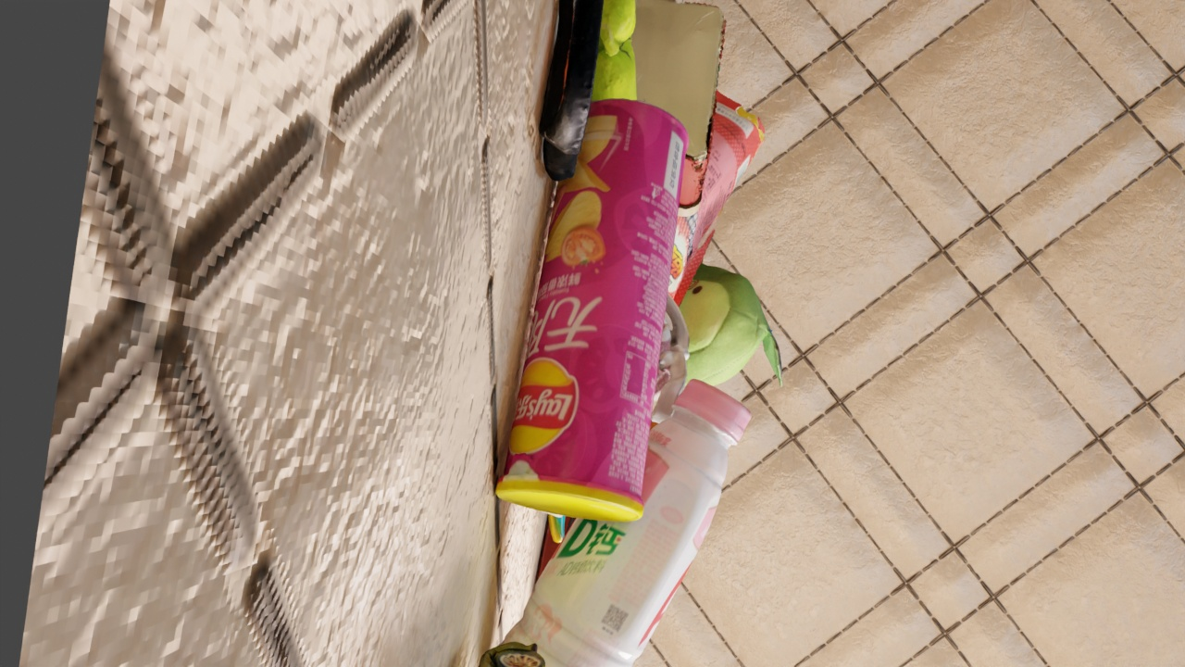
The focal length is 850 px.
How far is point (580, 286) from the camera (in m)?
0.405
